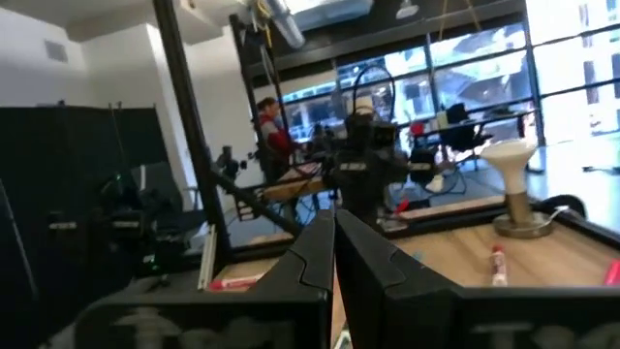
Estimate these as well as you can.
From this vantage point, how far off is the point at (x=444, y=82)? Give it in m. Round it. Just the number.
4.24
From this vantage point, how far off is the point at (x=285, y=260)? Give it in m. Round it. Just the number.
0.07
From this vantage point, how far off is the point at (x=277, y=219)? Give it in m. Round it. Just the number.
0.75
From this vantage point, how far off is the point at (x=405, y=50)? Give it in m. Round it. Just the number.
4.21
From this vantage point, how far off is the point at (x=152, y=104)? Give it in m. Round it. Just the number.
3.69
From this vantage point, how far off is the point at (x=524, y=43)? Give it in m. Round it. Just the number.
4.01
